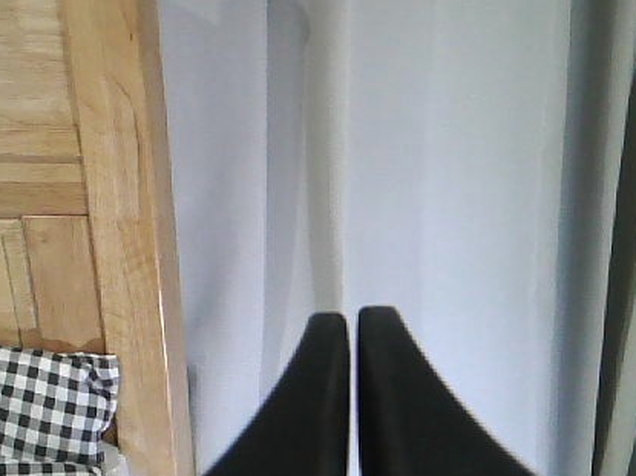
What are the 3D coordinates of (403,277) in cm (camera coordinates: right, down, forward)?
(9.1, 4.2, 80.8)

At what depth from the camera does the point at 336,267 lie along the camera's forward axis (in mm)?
758

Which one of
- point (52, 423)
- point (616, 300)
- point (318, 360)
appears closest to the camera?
point (318, 360)

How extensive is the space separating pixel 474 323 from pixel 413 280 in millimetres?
82

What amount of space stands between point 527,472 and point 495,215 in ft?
2.379

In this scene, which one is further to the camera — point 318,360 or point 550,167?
point 550,167

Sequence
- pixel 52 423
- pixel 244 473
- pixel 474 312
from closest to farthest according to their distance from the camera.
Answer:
pixel 244 473 → pixel 52 423 → pixel 474 312

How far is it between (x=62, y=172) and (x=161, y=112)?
103 millimetres

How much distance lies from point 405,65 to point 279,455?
26.81 inches

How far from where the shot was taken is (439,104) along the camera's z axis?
2.455 ft

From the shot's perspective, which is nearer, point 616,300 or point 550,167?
point 550,167

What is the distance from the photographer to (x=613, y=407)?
968mm

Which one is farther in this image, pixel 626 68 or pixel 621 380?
pixel 621 380

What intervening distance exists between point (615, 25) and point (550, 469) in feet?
1.923

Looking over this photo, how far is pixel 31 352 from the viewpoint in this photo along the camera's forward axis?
76.7cm

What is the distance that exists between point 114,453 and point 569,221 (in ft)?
1.809

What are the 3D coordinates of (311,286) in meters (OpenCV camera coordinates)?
(-0.006, 0.052, 0.822)

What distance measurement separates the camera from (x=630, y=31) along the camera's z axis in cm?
76.5

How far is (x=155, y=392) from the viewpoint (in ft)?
2.546

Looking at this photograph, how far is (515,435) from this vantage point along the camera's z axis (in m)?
0.854

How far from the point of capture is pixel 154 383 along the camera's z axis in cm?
77.1

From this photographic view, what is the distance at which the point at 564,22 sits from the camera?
0.704 metres

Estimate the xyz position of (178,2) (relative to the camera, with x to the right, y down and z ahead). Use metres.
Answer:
(-0.141, -0.239, 0.760)
